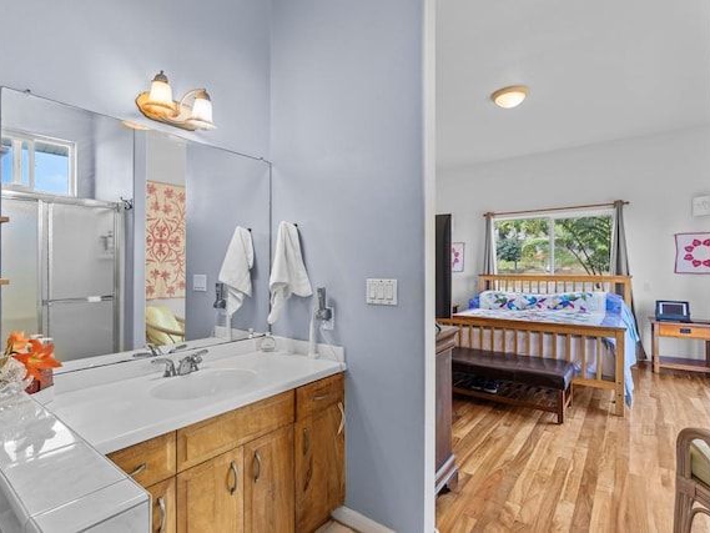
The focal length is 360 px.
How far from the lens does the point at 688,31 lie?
2501 millimetres

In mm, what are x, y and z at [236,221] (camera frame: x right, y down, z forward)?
(-649, -246, 1990)

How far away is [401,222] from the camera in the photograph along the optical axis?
65.0 inches

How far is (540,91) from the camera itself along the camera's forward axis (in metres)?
3.40

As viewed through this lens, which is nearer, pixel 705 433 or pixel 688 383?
pixel 705 433

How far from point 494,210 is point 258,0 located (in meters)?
4.62

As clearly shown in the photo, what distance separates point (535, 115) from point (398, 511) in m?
4.01

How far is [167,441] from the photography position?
1130mm

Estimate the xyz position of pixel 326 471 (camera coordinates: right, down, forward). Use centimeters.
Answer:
(-13, 95, 169)

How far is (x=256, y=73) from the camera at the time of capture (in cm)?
207

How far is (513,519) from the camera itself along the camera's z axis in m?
1.84

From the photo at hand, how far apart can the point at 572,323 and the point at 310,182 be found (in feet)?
9.46

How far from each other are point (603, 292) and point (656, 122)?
6.68ft

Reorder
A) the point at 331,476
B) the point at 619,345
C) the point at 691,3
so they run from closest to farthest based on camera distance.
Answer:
the point at 331,476
the point at 691,3
the point at 619,345

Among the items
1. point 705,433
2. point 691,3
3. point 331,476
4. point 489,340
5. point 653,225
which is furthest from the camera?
point 653,225

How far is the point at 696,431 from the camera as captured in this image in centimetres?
134

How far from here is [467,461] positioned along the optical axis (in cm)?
240

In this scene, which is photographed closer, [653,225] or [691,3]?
[691,3]

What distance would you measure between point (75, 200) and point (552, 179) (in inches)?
219

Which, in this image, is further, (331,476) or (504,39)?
(504,39)

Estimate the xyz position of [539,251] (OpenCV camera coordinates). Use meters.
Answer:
(2.78, -0.23, 5.48)

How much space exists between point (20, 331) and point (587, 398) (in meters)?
4.20

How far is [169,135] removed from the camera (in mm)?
1696
